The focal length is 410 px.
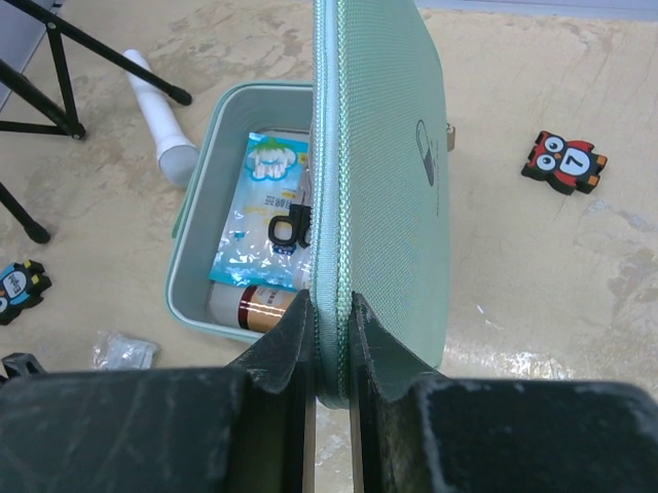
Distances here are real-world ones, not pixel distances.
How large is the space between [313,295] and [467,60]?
0.468m

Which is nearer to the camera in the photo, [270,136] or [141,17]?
[270,136]

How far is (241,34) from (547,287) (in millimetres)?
498

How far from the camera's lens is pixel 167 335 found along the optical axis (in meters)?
0.426

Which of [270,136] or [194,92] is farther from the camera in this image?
[194,92]

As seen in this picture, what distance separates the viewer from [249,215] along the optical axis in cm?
42.5

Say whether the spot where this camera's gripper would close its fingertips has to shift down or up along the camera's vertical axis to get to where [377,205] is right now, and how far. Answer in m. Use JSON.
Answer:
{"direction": "up", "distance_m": 0.036}

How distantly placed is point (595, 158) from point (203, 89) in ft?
1.535

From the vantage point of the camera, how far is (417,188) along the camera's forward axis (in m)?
0.200

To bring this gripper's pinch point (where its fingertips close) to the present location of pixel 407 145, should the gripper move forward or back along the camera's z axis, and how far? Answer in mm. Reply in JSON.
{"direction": "forward", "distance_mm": 38}

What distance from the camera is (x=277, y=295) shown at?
0.371 metres

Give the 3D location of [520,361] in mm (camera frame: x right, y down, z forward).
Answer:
(168, 99, 369)

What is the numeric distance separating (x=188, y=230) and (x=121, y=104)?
0.966ft

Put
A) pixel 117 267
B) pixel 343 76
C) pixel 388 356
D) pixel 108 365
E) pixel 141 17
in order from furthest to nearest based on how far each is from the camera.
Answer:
pixel 141 17, pixel 117 267, pixel 108 365, pixel 343 76, pixel 388 356

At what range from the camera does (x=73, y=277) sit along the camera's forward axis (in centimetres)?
46.5

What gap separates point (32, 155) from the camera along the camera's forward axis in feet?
1.753

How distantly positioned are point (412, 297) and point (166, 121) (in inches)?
16.14

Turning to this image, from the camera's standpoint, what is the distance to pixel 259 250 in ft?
1.358

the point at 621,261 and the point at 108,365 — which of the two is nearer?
the point at 621,261

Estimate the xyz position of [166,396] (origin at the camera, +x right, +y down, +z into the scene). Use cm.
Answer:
(-1.4, 1.2, 3.3)

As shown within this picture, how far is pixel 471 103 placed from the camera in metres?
0.463

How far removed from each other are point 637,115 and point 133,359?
23.52 inches

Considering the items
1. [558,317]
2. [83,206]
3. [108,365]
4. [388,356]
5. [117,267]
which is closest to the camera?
[388,356]

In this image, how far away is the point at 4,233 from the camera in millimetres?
500

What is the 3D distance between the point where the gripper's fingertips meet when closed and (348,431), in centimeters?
26.6

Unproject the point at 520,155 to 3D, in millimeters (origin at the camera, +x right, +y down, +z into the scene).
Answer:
(198, -105, 433)

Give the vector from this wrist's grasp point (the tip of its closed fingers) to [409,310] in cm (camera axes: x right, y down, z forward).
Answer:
(3.5, 0.9, 3.7)
